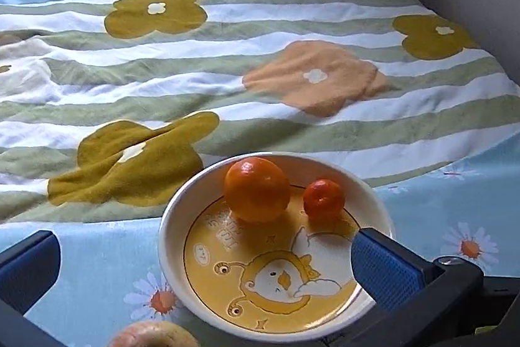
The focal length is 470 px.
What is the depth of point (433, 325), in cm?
7.1
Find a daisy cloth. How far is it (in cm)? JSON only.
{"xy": [493, 227], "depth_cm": 39.4}
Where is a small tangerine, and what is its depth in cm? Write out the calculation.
Pixel: (320, 197)
Opposite edges: (324, 178), (324, 222)
Size in the image = 222 - 178 = 44 px
Actual size ~ 4.0 cm
Distance from the camera = focal length * actual size / size in the image = 470 * 4.0 / 44 = 42.7 cm
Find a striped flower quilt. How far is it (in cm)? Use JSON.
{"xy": [88, 84], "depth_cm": 96.9}
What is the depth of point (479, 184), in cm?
44.2
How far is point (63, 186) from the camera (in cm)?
73.2
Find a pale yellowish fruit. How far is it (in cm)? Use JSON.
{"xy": [154, 342], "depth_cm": 27.7}
